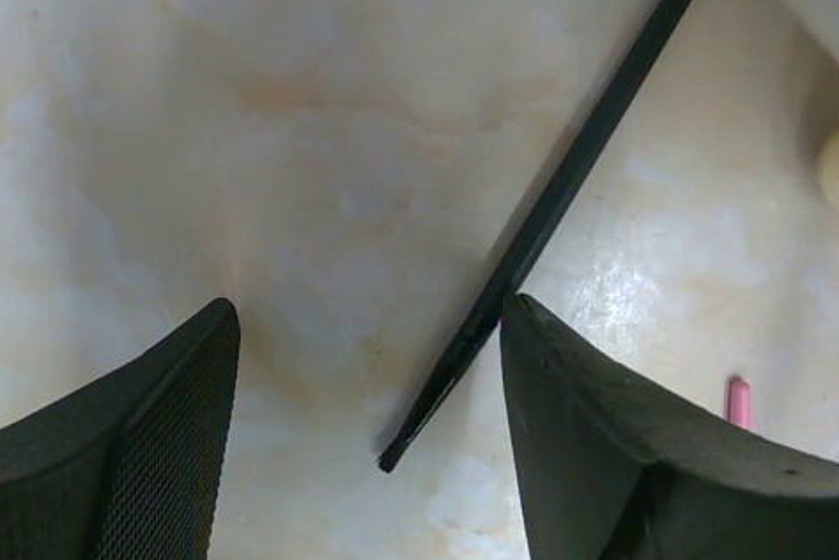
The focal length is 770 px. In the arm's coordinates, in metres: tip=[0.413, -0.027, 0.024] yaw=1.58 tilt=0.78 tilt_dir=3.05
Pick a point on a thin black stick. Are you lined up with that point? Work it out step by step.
Thin black stick: pixel (556, 194)
Spot straight below the gripper: (365, 304)
Offset right in the picture ≈ 0.038 m
Offset up in the picture ≈ 0.023 m
Picture right, in the arm's axes = (cos(yaw), sin(yaw)) = (cos(1.58), sin(1.58)) = (-0.009, 1.000)
Picture up, in the arm's axes = (-sin(yaw), cos(yaw)) = (-1.000, -0.009)
Move = offset right × picture right + offset up × picture up = 0.038 × (-0.009, 1.000) + 0.023 × (-1.000, -0.009) = (-0.023, 0.038) m
Target = tip + move = (0.413, -0.027) + (-0.023, 0.038) = (0.390, 0.011) m
Distance to move = √((-0.023)² + 0.038²) = 0.044 m
Lined up (within 0.02 m)? 0.044 ≥ 0.02, so no
